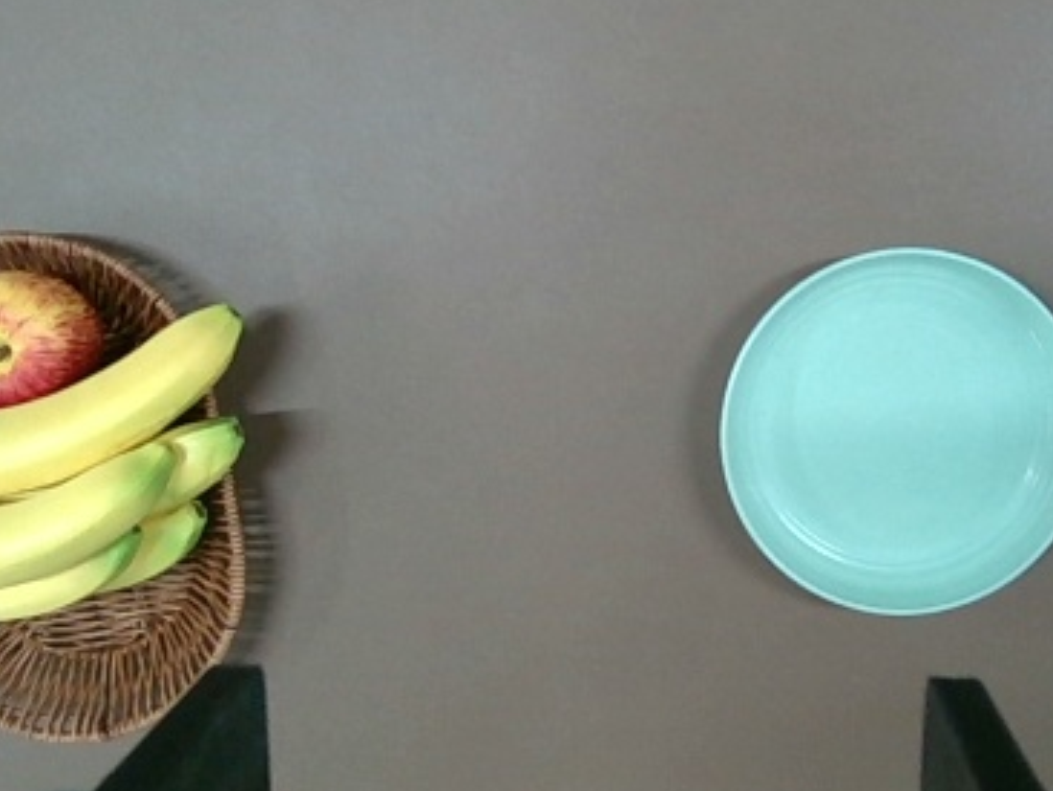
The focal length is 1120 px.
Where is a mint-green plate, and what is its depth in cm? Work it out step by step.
Pixel: (904, 404)
Endpoints: (907, 248), (907, 614)
Size in pixels = 614 - 248 = 366 px
Physical size ≈ 20.0 cm
Depth = focal length * physical size / size in pixels = 1120 * 20.0 / 366 = 61.2 cm
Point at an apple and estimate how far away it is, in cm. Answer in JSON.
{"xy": [15, 335], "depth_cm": 54.7}
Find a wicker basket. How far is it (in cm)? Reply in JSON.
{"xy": [87, 671], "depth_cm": 62.4}
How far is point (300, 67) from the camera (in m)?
0.602
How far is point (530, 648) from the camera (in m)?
0.634
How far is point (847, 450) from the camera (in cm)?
61.6
